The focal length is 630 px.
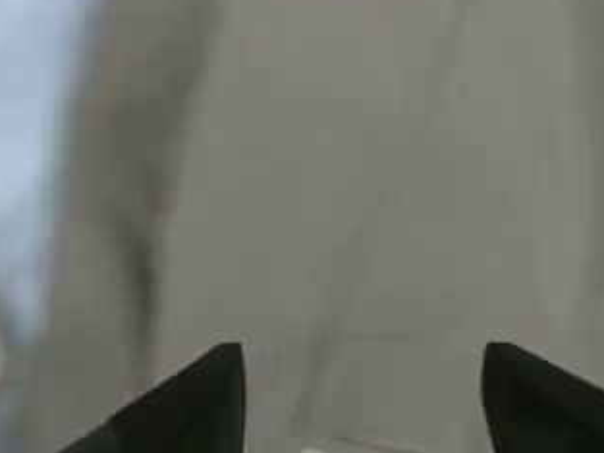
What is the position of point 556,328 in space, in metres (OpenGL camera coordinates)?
(0.090, -0.036, -0.217)

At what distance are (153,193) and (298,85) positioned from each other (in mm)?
60

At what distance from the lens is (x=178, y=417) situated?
0.07m

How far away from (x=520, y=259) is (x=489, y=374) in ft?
0.41

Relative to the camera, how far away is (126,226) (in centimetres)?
20.5

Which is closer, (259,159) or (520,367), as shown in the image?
(520,367)

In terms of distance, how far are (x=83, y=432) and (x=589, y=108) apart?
0.20 metres

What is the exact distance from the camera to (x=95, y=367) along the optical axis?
0.20 meters

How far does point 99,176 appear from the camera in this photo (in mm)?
205

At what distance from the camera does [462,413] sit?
214 millimetres

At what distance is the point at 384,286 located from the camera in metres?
0.21

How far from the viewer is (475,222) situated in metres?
0.22

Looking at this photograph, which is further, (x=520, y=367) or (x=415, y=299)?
(x=415, y=299)

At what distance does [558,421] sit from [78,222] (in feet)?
0.55

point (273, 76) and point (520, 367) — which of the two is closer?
point (520, 367)

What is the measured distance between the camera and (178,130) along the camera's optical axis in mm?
207

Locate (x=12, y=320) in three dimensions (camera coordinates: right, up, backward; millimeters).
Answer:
(-93, -31, -200)

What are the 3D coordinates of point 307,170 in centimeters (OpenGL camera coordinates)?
(0.2, 1.8, -21.1)

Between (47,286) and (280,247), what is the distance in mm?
77

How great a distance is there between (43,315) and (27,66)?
8.0 centimetres

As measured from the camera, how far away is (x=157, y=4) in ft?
0.68
